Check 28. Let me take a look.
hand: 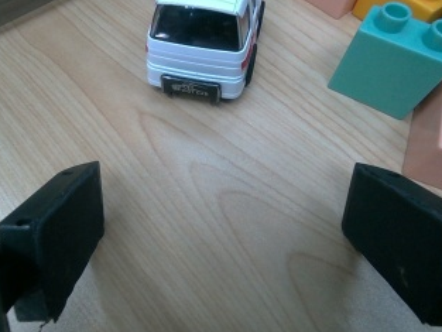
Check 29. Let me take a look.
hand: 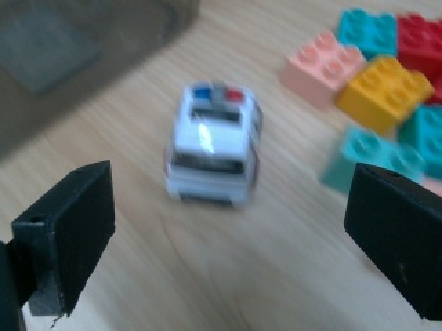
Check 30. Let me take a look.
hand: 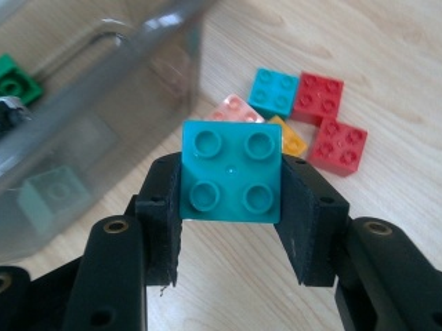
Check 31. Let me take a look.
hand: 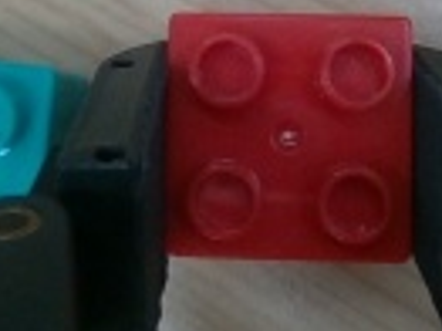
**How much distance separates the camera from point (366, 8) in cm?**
11.2 cm.

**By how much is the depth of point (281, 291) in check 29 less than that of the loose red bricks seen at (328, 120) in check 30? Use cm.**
9.0 cm.

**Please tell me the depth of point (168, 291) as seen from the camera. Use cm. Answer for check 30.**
20.5 cm.

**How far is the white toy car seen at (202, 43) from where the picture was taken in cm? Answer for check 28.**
10.4 cm.

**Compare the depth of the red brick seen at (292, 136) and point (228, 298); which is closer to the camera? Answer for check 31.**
The red brick seen at (292, 136).

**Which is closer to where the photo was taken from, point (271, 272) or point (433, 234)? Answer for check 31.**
Point (433, 234).

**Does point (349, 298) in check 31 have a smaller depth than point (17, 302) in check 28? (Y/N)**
N.

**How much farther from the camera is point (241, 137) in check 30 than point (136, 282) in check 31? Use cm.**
2.3 cm.

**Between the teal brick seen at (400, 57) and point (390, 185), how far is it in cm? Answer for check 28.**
5.8 cm.

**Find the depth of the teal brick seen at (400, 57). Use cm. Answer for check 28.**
10.9 cm.

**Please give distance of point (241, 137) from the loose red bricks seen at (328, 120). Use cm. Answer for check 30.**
13.9 cm.

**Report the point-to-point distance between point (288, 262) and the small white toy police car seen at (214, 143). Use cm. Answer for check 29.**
6.2 cm.

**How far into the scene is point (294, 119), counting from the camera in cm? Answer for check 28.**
12.5 cm.

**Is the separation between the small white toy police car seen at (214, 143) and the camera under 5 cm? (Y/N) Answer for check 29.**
N.

